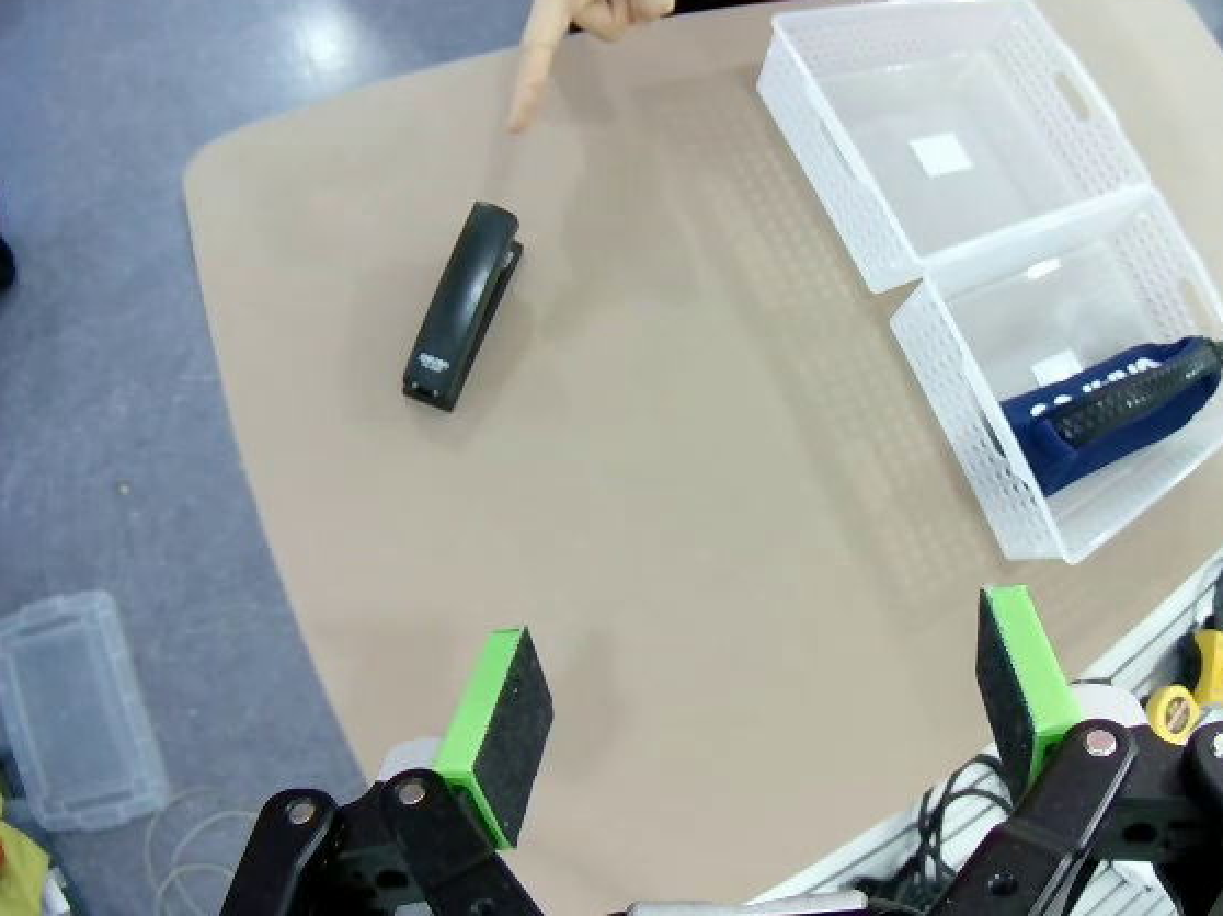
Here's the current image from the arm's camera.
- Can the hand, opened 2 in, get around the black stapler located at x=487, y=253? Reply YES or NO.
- YES
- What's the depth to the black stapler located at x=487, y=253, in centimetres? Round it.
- 44 cm from the camera.
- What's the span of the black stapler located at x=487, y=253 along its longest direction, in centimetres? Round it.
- Roughly 12 cm at its longest.
